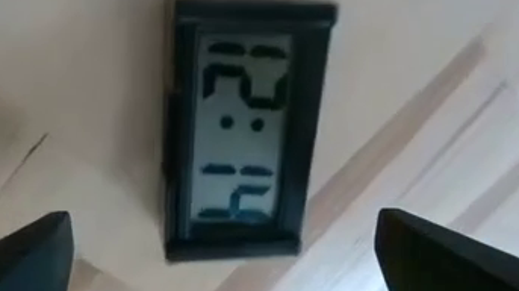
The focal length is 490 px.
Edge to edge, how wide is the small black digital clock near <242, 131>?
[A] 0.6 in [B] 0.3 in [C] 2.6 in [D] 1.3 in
D
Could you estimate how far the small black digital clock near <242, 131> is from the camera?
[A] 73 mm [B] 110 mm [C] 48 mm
B
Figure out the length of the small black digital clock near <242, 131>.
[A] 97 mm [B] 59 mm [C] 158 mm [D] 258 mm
B
